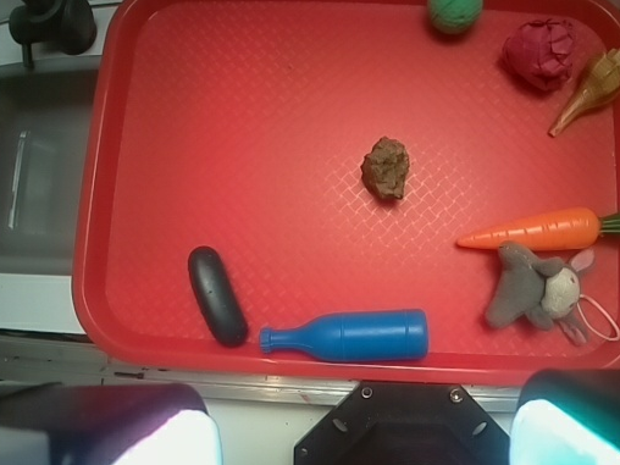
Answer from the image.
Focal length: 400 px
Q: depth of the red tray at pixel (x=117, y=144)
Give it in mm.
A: 326
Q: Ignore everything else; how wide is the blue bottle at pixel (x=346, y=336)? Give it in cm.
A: 3.3
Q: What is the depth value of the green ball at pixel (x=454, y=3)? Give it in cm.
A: 30.1
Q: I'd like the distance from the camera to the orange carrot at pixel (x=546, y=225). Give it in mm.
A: 297
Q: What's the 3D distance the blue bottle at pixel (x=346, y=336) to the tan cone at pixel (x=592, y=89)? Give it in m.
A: 0.267
